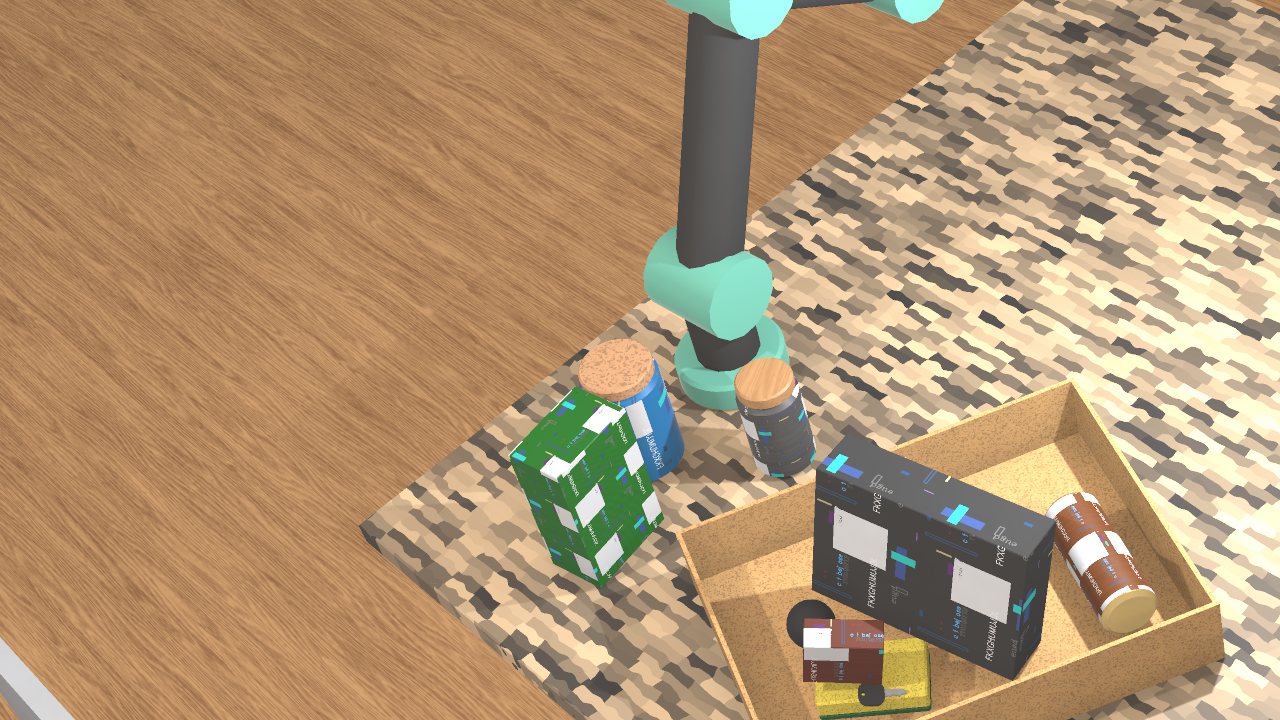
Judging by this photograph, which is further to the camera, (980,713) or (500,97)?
(500,97)

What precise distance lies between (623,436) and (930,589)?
33.7 cm

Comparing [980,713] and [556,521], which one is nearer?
[980,713]

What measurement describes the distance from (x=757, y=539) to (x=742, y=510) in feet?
0.15

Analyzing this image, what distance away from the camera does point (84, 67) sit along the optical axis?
4.37m

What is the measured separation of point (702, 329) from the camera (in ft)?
7.46

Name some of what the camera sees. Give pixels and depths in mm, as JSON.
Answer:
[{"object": "jar", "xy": [774, 417], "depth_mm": 2175}]

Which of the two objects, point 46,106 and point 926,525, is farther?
point 46,106

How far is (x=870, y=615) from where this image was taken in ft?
6.72

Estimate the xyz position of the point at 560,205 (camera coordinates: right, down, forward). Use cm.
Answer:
(-13.0, -25.3, 373.9)

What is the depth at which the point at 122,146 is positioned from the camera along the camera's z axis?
13.632ft

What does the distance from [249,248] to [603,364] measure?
1.77 meters

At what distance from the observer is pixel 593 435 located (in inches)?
83.22

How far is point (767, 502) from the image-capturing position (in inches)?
83.76

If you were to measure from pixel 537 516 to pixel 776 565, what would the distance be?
0.23 metres

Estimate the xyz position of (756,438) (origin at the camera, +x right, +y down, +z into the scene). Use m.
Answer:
(0.112, 0.076, 2.204)

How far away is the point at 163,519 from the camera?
3448 millimetres

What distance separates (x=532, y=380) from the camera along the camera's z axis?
11.370 feet
